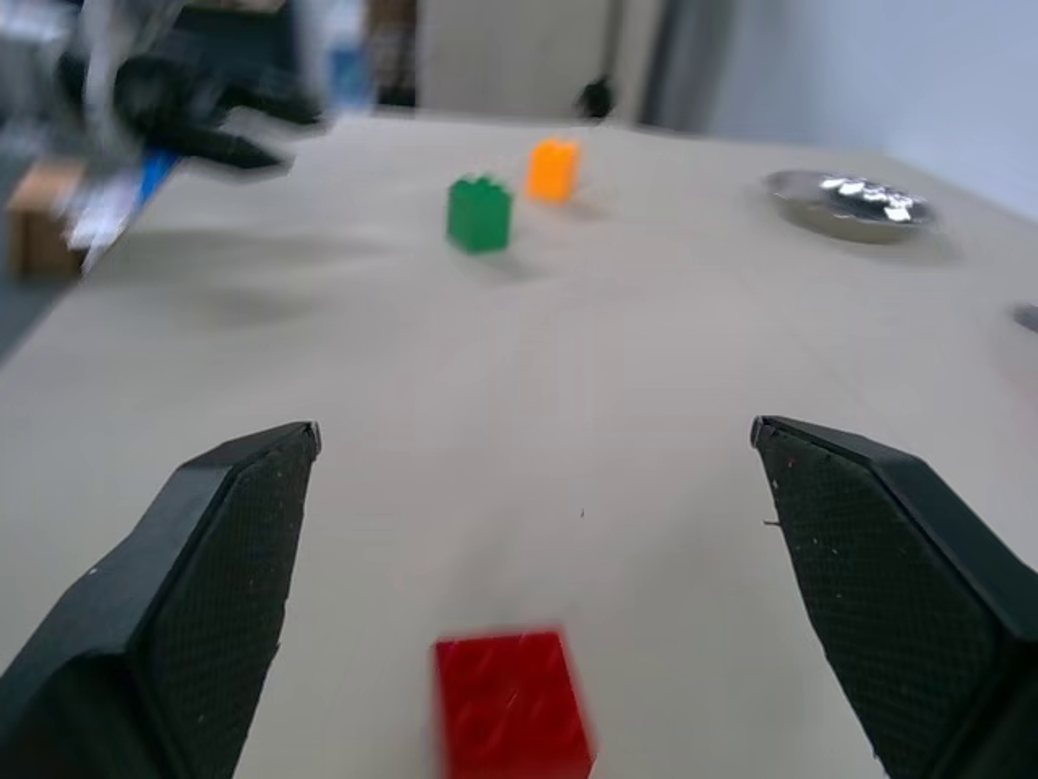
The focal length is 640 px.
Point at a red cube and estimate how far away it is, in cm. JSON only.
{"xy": [508, 705], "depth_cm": 13.9}
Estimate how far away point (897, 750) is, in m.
0.07
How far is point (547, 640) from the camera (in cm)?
15.2
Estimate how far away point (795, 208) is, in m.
0.54
